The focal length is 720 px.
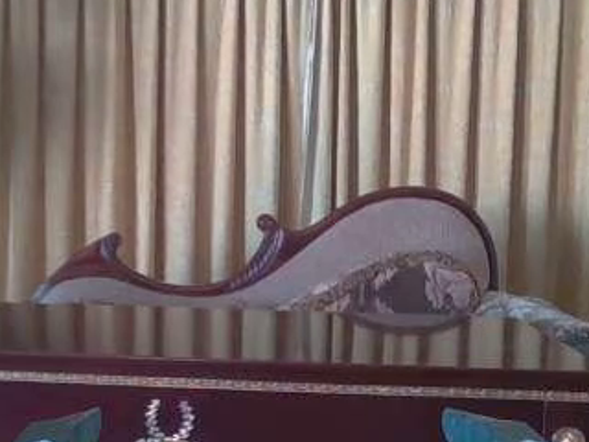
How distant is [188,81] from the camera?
310.8 cm

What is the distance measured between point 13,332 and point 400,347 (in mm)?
609

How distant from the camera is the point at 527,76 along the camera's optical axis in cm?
316.6

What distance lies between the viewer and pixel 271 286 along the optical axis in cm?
256.9

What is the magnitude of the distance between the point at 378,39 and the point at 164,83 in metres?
0.934

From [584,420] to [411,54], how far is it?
239.5 cm

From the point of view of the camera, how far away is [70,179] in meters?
3.133

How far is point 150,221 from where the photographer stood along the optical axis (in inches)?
123.15

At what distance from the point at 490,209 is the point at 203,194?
4.043 ft

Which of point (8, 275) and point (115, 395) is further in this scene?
point (8, 275)

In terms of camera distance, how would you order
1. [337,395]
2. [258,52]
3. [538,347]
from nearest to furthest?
[337,395]
[538,347]
[258,52]

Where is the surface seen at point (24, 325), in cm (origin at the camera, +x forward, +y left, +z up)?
(118.7, 45.9, -17.7)

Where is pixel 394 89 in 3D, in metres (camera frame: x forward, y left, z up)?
(3.166, -0.425, 0.562)

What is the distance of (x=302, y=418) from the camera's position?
38.51 inches

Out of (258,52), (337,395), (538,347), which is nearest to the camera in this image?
(337,395)

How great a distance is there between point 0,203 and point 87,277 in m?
0.852

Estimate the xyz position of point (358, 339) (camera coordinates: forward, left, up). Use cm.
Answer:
(113.4, -9.8, -18.7)

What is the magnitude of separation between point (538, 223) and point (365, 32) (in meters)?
1.103

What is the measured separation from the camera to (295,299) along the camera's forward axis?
2.391 meters

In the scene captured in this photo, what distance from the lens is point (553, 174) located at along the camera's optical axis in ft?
10.441

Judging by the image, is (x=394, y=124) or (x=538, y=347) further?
(x=394, y=124)

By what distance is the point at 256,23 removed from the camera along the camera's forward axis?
311.2cm

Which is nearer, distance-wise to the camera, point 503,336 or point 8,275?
point 503,336
